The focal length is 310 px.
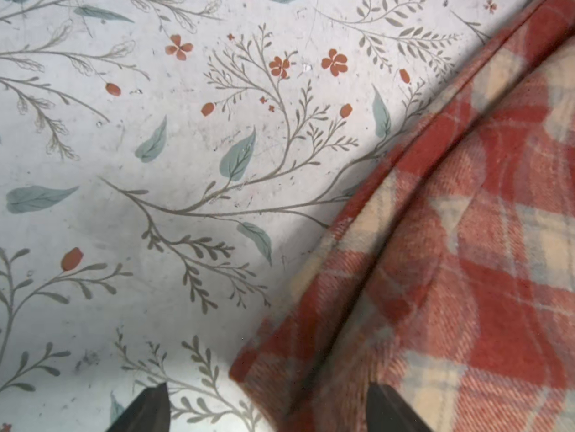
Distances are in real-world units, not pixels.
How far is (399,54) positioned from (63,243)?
0.221 metres

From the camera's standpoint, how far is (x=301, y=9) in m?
0.193

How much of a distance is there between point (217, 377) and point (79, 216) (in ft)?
0.335

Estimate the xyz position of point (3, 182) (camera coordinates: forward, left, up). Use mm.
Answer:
(136, 136, 15)

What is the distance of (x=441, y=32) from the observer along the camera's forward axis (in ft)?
0.721

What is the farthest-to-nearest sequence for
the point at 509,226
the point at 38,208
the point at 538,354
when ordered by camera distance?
1. the point at 509,226
2. the point at 538,354
3. the point at 38,208

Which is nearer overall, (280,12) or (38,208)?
(38,208)

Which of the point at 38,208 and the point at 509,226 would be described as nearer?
the point at 38,208

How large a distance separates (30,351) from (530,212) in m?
0.268

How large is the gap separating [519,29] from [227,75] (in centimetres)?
19.2

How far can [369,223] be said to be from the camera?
0.159m

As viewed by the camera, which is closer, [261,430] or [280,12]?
[261,430]

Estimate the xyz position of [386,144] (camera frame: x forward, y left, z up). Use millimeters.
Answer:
(196, -60, 41)

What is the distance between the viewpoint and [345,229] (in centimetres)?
16.3

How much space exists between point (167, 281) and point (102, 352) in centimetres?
4.2

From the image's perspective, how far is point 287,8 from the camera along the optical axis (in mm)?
190

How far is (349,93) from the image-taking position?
194mm

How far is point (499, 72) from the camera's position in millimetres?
203

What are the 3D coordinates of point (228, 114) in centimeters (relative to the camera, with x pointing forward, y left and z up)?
(17.1, 3.3, 5.2)

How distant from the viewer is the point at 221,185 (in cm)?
16.4

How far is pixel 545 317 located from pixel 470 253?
5.1 centimetres

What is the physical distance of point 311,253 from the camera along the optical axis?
166 millimetres

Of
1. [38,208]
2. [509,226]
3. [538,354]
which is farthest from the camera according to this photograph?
[509,226]
